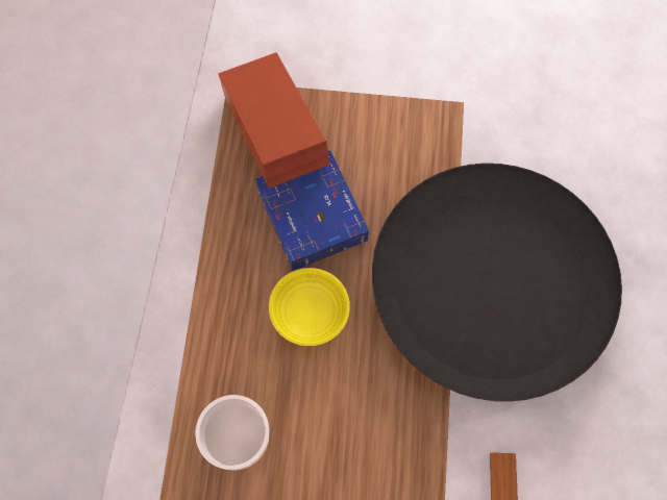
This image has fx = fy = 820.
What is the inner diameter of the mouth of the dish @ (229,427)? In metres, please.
0.066 m
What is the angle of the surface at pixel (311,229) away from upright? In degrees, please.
90°
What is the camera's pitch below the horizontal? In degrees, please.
70°
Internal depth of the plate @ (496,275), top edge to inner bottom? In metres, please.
0.026 m
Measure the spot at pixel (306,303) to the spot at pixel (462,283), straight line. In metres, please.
0.171 m
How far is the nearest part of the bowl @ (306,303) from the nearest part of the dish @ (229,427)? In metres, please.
0.073 m
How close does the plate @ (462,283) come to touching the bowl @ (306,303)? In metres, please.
0.027 m
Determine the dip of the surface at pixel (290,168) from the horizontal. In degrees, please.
76°
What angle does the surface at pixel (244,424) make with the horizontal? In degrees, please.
0°
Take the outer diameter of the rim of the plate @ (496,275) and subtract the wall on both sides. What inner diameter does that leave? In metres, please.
0.264 m
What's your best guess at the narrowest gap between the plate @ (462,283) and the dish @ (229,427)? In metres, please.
0.150 m
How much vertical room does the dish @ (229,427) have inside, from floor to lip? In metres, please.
0.028 m
